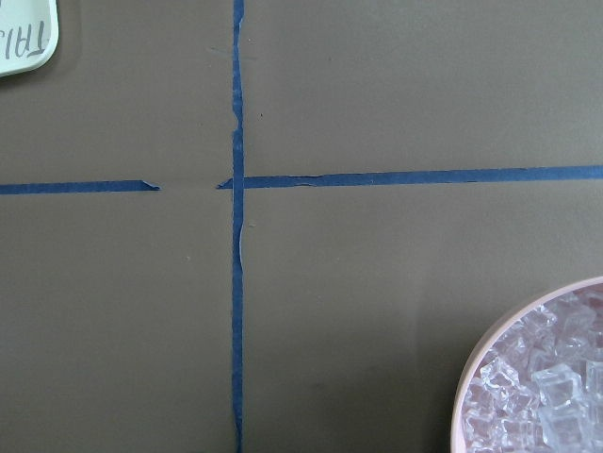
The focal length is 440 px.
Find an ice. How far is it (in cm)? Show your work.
Pixel: (560, 382)
Opposite edges: (540, 391), (580, 378)
Size in the image = √((580 − 540)² + (391 − 378)²) = 42 px
True size ≈ 2.6 cm
Distance from the camera = focal length × true size ÷ size in the image = 440 × 2.6 ÷ 42 = 27.2 cm
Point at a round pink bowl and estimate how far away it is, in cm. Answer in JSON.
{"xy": [478, 354], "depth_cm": 25.1}
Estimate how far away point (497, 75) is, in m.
0.341
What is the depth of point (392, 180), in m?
0.355
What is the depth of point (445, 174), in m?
0.348
